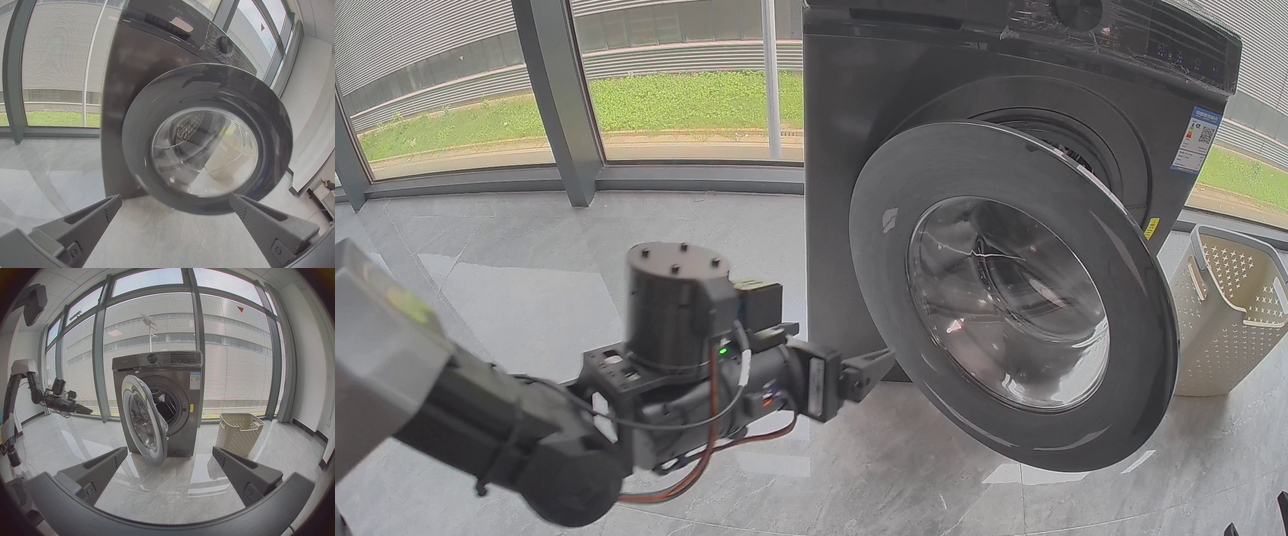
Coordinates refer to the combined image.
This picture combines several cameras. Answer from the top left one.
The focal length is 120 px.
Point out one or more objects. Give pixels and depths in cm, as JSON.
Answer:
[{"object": "door", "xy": [207, 139], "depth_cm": 54.6}]

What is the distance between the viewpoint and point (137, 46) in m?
0.22

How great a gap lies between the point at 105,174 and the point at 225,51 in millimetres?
595

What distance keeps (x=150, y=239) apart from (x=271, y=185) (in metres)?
0.55

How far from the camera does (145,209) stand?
1.836ft

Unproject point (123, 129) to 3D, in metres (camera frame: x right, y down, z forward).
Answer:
(-0.123, -0.013, 0.309)

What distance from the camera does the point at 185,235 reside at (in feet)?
1.56

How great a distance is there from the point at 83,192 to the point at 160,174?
1.596ft

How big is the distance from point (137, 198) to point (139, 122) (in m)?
0.51

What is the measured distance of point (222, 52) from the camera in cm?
29.3

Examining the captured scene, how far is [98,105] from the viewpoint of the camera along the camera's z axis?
847 millimetres

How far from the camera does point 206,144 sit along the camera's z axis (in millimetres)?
559

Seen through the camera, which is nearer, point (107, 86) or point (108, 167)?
point (107, 86)

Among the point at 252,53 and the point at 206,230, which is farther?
the point at 252,53

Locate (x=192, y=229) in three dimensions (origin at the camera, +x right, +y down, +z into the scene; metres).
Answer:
(0.137, 0.530, 0.518)

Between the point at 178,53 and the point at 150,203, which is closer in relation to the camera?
the point at 178,53

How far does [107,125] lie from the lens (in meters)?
0.30

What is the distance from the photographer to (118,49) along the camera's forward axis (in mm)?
210
